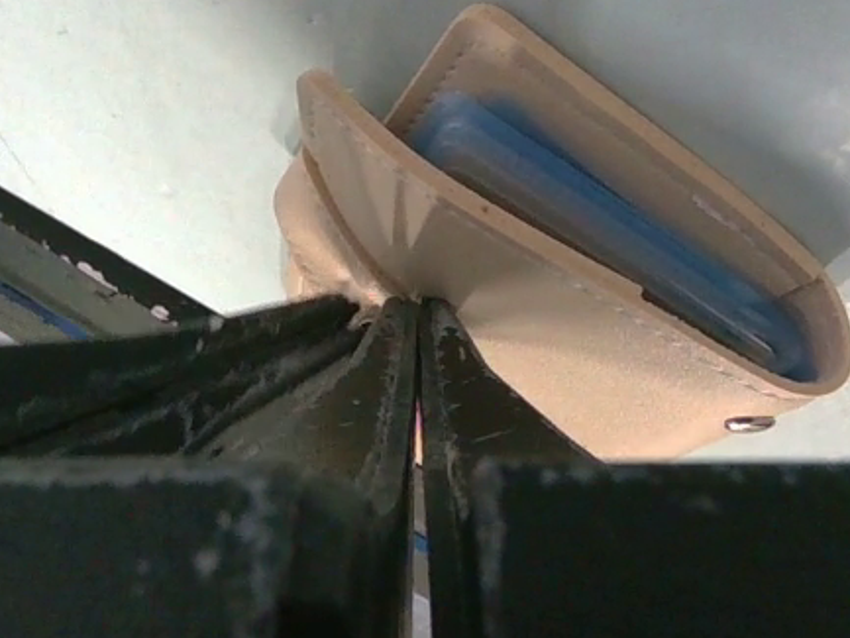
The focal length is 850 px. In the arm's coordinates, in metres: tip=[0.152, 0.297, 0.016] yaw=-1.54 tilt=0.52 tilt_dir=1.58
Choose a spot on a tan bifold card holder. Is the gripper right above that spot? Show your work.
Tan bifold card holder: pixel (627, 375)
Going straight down, the gripper lands at: (453, 266)
Gap right in the picture ≈ 0.036 m
Gap up in the picture ≈ 0.015 m (as if seen from straight overhead; perspective puts the point's pixel below the landing spot)
Picture right, in the arm's axes = (cos(yaw), sin(yaw)) = (cos(-1.54), sin(-1.54)) = (0.031, -1.000)
Picture up, in the arm's axes = (-sin(yaw), cos(yaw)) = (1.000, 0.031)
Move = gap right × picture right + gap up × picture up = 0.036 × (0.031, -1.000) + 0.015 × (1.000, 0.031) = (0.016, -0.036) m
Goal = tip + move = (0.152, 0.297) + (0.016, -0.036) = (0.168, 0.261) m
Length of the move = √(0.016² + (-0.036)²) = 0.039 m
Lined up (within 0.02 m)? 0.039 ≥ 0.02, so no
